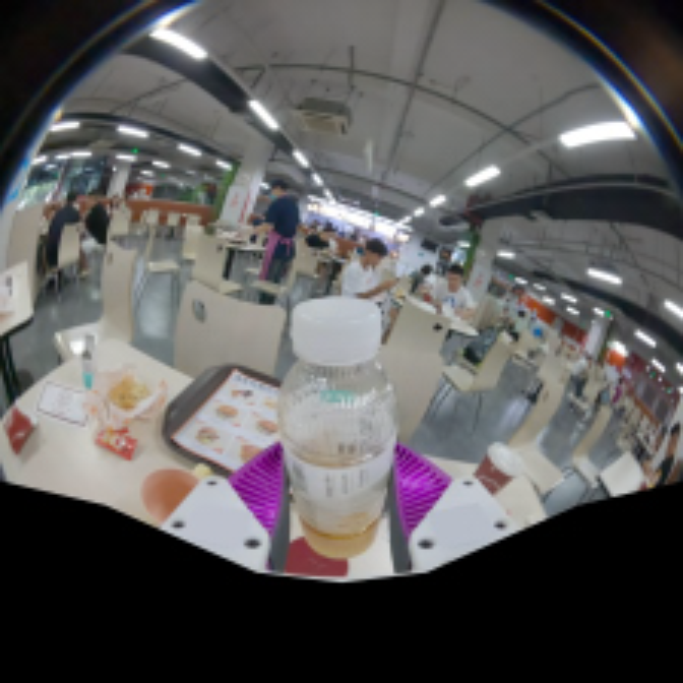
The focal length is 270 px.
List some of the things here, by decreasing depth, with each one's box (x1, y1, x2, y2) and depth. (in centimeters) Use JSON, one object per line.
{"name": "ceiling light", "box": [467, 165, 500, 189], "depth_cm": 267.8}
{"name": "beige chair", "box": [192, 232, 241, 296], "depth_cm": 194.2}
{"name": "beige chair", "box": [378, 348, 442, 442], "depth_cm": 80.5}
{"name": "beige chair", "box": [174, 281, 287, 378], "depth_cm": 73.8}
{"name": "paper cup", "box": [476, 442, 524, 494], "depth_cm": 36.7}

